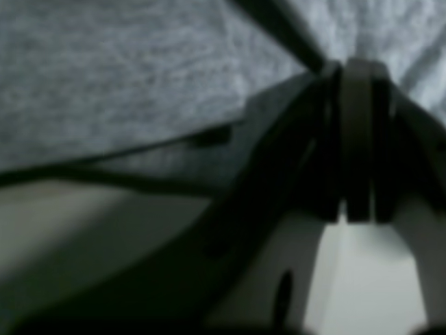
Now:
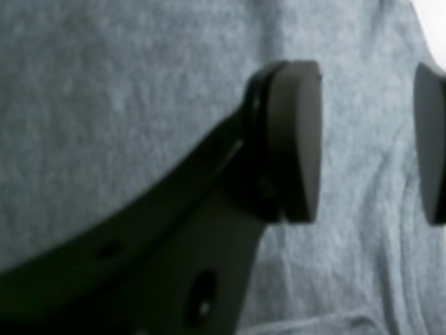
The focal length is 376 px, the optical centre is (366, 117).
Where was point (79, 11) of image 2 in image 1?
out of view
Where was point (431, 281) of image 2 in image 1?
out of view
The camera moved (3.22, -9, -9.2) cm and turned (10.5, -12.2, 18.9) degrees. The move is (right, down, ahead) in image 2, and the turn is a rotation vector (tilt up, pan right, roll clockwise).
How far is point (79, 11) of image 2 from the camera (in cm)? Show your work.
Same point in image 1: out of view, so can't triangulate
Depth ≈ 19.3 cm
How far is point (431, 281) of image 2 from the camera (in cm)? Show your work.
Same point in image 1: out of view, so can't triangulate
Depth ≈ 22.2 cm
